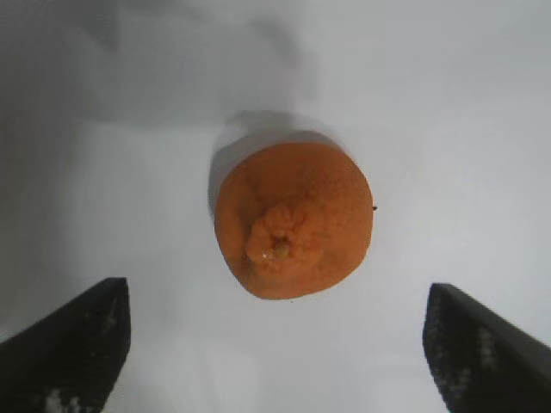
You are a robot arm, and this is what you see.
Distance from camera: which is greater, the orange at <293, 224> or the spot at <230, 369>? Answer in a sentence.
It's the spot at <230, 369>.
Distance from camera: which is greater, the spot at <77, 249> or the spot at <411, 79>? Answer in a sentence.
It's the spot at <77, 249>.
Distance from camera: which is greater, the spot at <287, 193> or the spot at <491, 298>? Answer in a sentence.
It's the spot at <491, 298>.
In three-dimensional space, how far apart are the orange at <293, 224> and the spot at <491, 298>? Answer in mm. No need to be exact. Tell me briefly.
About 141 mm, straight-line.
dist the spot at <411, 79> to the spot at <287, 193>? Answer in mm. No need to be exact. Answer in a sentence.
I'd say 96 mm.
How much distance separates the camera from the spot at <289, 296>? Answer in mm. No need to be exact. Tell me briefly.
Looks like 232 mm.
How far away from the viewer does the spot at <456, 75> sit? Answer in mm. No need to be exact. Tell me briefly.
Depth: 237 mm.
